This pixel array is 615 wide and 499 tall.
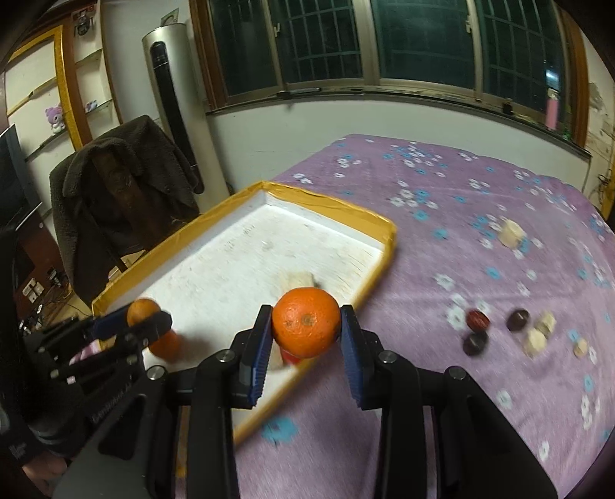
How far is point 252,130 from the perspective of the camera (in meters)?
1.53

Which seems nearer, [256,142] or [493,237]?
[493,237]

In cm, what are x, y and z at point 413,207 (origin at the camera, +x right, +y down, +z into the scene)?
(16.6, -7.0, 32.9)

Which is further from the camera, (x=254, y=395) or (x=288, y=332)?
(x=288, y=332)

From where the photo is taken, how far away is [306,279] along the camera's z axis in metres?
0.21

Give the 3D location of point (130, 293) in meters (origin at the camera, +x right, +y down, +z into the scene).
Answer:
(-0.215, 0.050, 0.231)

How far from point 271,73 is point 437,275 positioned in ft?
5.54

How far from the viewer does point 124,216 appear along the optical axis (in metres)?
0.68

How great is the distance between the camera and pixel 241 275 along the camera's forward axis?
0.26m

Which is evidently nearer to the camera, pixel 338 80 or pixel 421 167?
pixel 421 167

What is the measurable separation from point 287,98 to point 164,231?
1.04 metres

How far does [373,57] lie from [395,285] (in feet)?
4.41

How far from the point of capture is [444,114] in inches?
34.42

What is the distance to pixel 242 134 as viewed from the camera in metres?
1.60

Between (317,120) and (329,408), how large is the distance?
4.728ft

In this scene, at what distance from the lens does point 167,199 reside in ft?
2.84

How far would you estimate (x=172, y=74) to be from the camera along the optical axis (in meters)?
1.06

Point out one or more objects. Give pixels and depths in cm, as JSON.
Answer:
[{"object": "bright orange", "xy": [306, 323], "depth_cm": 9.7}, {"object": "flowered cloth", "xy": [481, 200], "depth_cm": 32.4}]
